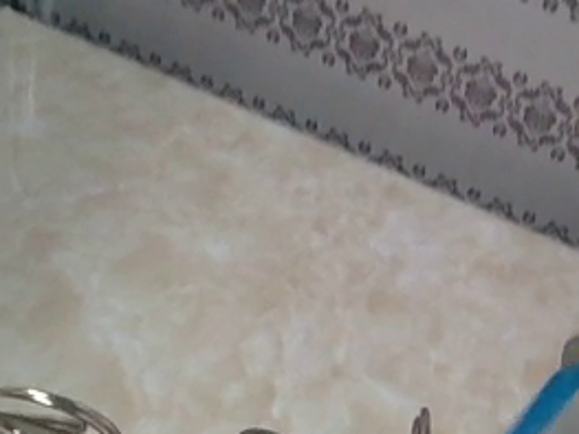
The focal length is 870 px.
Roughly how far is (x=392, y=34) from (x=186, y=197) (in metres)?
0.253

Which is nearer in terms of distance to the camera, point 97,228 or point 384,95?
point 97,228

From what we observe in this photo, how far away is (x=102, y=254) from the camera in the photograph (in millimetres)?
644

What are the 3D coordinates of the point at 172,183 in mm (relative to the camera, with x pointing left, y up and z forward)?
(92, 27, 721)

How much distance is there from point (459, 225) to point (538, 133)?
127 mm

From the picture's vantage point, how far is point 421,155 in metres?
0.858

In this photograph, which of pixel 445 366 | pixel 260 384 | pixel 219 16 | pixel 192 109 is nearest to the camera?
pixel 260 384

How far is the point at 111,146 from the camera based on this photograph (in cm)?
74.6

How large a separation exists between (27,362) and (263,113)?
1.395 ft

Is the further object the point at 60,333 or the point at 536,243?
the point at 536,243

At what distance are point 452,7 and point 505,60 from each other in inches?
2.65

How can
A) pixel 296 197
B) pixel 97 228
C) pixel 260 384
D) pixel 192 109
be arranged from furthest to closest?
pixel 192 109, pixel 296 197, pixel 97 228, pixel 260 384

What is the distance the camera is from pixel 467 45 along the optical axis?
777mm

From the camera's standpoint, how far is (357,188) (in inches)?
30.06

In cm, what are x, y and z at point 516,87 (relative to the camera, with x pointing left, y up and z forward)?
(-20.9, 12.0, 77.8)

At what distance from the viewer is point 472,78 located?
0.792 metres

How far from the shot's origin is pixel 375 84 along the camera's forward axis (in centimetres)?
83.9

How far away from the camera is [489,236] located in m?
0.747

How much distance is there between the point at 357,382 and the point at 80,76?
1.324 ft

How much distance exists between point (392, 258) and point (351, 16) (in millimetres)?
250

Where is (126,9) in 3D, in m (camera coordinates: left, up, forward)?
(0.163, 0.211, 0.916)

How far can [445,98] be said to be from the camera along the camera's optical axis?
0.814m

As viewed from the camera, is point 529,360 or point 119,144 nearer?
point 529,360
